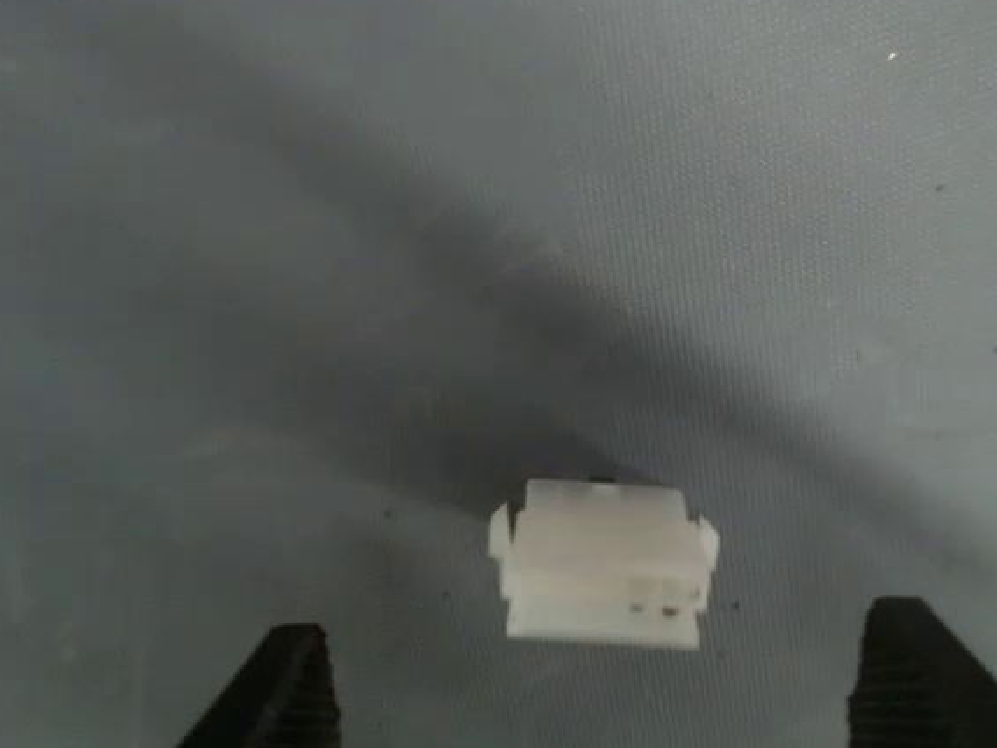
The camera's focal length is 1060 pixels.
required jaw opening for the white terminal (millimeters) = 30
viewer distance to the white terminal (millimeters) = 129
